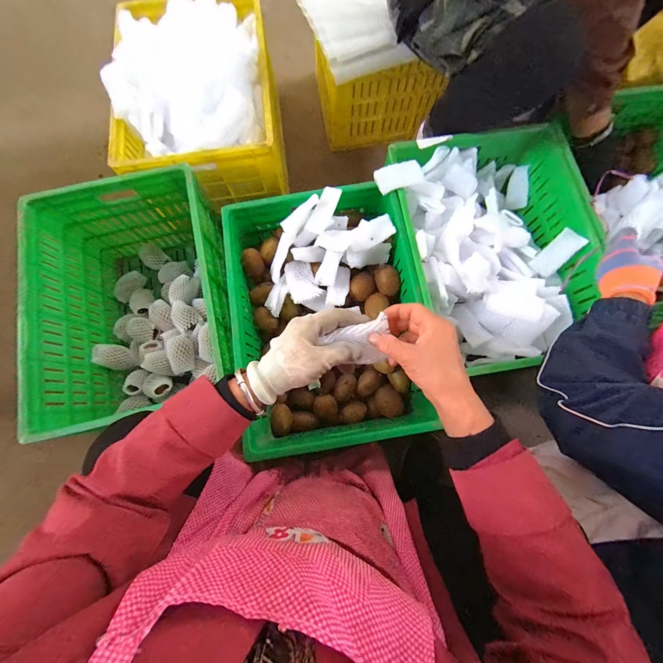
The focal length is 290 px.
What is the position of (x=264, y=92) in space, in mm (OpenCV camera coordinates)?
(-150, -539, 663)

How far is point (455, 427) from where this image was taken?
278 millimetres

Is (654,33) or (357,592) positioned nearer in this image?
(357,592)

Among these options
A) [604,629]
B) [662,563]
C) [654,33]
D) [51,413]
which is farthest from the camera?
[654,33]

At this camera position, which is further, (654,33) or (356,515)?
(654,33)

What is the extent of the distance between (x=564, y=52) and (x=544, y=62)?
3.0 centimetres

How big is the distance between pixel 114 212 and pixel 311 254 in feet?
1.58

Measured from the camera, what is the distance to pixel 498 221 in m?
0.62

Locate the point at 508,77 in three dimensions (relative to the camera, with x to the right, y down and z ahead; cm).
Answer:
(35.4, -50.6, 58.5)

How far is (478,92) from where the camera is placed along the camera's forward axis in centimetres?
61.8

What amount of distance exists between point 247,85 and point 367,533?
2.903ft

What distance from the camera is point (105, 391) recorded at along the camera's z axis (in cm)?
67.2

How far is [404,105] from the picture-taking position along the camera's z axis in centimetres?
83.6

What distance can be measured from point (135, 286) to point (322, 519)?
29.20 inches

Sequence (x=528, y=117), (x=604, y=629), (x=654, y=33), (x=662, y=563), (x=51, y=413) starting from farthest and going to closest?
(x=654, y=33) → (x=528, y=117) → (x=51, y=413) → (x=662, y=563) → (x=604, y=629)

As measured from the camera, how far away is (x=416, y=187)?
0.59 metres

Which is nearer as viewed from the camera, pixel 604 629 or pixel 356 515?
pixel 604 629

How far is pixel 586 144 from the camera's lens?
2.146 feet

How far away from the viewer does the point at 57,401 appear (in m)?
0.55

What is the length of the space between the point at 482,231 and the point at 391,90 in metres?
0.50

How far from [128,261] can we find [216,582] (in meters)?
0.86

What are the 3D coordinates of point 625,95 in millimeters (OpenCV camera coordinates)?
(685, -549, 683)

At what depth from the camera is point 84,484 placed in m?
0.27
